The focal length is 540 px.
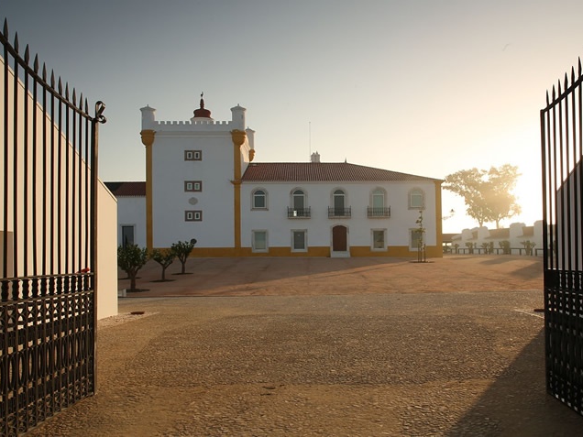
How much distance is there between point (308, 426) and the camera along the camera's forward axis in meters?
4.39

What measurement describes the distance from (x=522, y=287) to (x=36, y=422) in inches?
650

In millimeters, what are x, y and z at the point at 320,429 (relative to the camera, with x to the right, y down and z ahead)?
(231, 1674, 4318)

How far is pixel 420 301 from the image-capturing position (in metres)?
13.6

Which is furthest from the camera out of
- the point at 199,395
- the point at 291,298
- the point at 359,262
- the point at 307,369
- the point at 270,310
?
the point at 359,262

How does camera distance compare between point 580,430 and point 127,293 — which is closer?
point 580,430

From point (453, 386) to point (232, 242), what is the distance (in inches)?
1345

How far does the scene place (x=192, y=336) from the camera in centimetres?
869

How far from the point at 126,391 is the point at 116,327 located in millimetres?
4837

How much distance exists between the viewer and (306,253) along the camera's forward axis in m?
39.3

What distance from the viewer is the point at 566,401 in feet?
15.5

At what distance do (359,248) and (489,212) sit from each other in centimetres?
3207

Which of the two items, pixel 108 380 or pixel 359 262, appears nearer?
pixel 108 380

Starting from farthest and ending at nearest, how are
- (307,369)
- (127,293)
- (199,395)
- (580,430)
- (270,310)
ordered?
(127,293)
(270,310)
(307,369)
(199,395)
(580,430)

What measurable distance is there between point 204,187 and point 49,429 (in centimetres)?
3555

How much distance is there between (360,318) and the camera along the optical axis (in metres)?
10.5

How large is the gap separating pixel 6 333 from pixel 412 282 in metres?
17.9

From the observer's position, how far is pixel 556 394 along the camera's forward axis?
4.94 meters

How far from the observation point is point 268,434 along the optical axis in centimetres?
422

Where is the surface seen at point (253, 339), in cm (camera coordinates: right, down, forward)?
(-57, 183, 829)

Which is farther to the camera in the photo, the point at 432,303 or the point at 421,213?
the point at 421,213

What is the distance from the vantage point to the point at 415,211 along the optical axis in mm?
38918

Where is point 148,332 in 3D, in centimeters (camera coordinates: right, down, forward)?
(-241, 193, 936)
